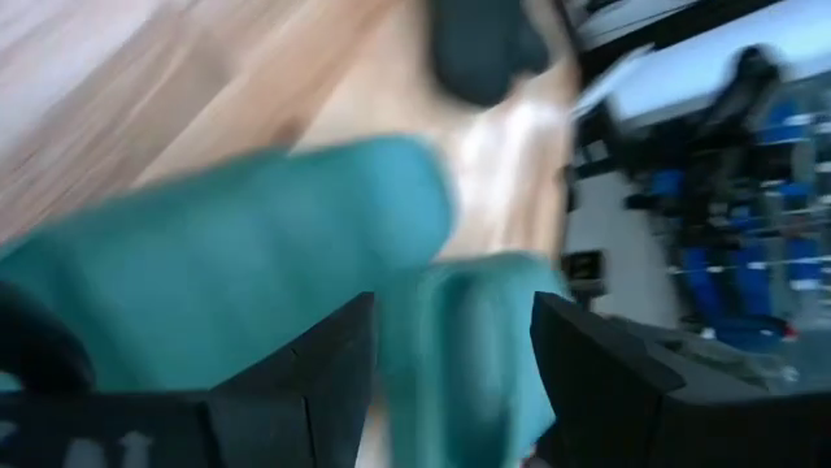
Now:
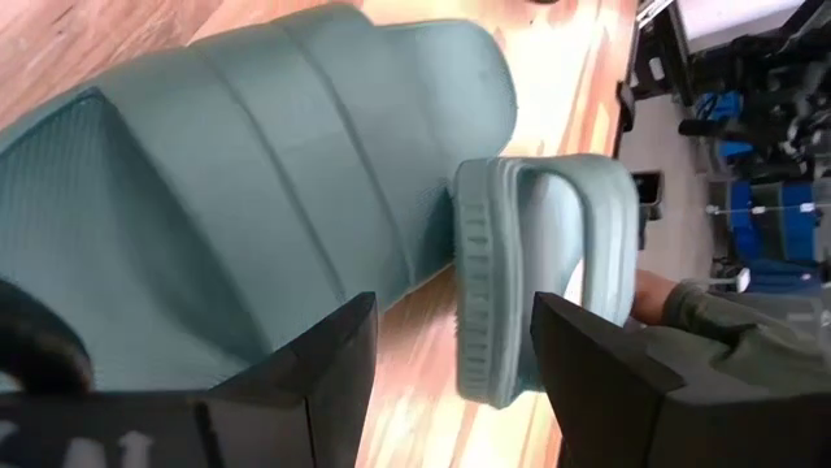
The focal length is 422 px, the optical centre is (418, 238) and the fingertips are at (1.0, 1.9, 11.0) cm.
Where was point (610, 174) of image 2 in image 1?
[534, 275]
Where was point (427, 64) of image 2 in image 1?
[367, 177]
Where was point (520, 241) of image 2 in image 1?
[444, 347]
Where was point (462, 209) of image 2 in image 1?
[391, 320]
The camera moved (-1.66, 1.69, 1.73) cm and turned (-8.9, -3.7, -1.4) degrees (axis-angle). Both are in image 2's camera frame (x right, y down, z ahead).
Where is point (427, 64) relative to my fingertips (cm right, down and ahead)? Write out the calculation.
In image 1: (367, 177)
Lens distortion: small
Corrected for the turn = (367, 177) rotated by (8.9, 3.7, 1.4) degrees = (396, 108)
Disparity in y = 108 - 64 = 44 px
Pixels from centre = 108 - 238 = -130 px
Depth = (focal length · move down - pixels from centre · move ahead) / disparity = (422 · 1.69 - (-130) · 1.73) / 44 = (713.18 - (-224.9)) / 44 = 938.08 / 44 = 21.3 cm
Right of the camera = (x - centre x) · depth / focal length = (427 - 418) · 21.3 / 422 = 0.5 cm
Down from the camera = (y - centre y) · depth / focal length = (64 - 238) · 21.3 / 422 = -8.8 cm
From the fingertips = (right, down, depth) - fingertips = (0.5, -8.8, 21.3) - (1.0, 1.9, 11.0) = (-0.5, -10.7, 10.3) cm
Between the fingers? no
